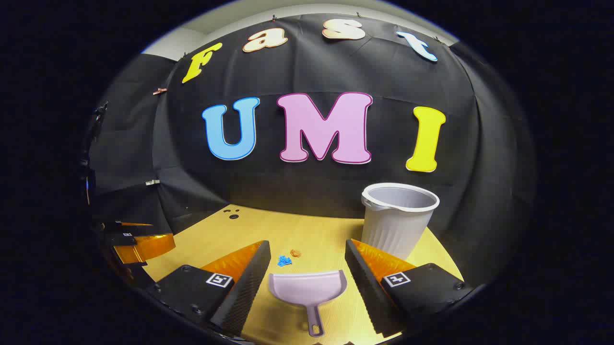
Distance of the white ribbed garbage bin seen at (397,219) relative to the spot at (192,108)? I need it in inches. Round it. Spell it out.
forty-five inches
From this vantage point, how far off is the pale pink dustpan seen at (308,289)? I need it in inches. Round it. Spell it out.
twelve inches
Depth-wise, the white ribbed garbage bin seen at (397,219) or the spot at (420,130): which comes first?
the white ribbed garbage bin seen at (397,219)
